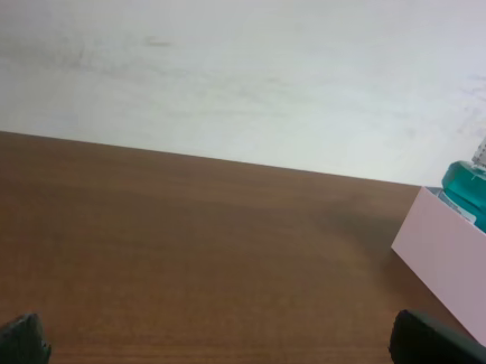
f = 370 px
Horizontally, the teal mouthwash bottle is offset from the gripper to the right.
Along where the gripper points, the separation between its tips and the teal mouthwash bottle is 275 mm.
